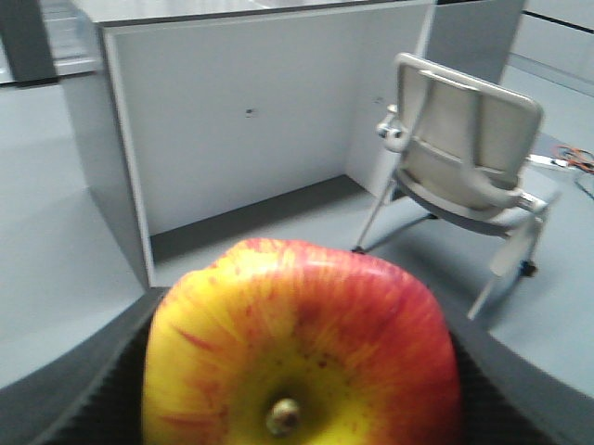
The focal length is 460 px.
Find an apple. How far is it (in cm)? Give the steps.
Position in the image: (293, 342)
Edge pixels: (148, 342), (450, 342)
Size in pixels = 450 − 148 = 302 px
True size ≈ 6.0 cm
Distance from the camera = focal length × true size ÷ size in pixels = 460 × 6.0 ÷ 302 = 9.1 cm
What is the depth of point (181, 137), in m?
1.696
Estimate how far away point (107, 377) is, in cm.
7.8
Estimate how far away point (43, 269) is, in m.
1.671
